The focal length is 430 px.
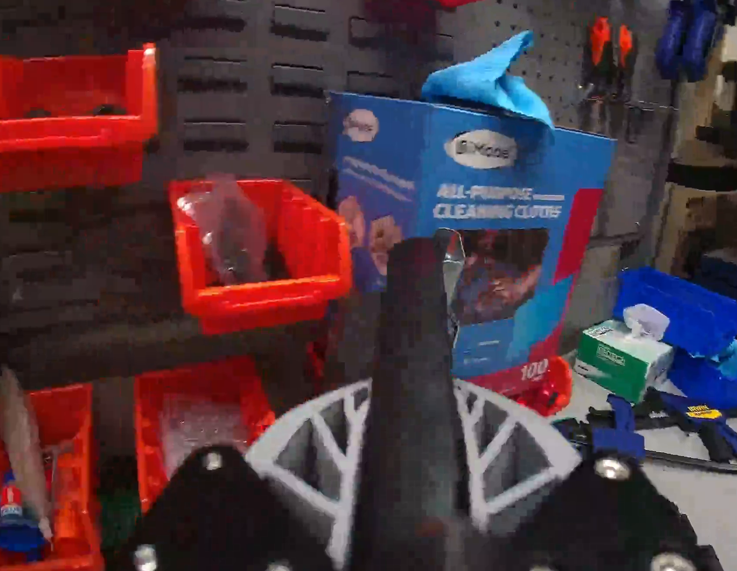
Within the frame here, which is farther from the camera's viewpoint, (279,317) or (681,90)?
(681,90)

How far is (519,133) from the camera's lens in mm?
256

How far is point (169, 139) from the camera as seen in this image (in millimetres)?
349

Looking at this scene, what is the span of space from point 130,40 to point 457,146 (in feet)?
0.897

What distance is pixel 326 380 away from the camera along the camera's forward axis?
0.409m

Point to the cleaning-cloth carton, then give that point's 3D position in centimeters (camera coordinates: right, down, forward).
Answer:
(466, 205), at (6.1, -5.0, 26.2)

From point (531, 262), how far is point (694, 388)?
51.5 cm

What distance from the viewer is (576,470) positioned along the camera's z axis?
0.249 ft

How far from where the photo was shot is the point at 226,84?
353mm

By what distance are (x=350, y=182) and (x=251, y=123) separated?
0.119 m

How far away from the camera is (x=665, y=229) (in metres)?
0.958

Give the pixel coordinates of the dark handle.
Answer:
[412, 364]

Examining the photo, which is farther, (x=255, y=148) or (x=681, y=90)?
(x=681, y=90)

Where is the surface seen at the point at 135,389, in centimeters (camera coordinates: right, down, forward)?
(-20.0, 8.9, 36.2)

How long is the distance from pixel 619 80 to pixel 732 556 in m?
0.606

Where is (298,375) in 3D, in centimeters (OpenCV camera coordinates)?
(-8.0, 10.4, 49.4)

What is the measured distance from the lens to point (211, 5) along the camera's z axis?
32.4 cm

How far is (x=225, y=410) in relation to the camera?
0.404m

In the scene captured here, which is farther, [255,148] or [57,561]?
[255,148]
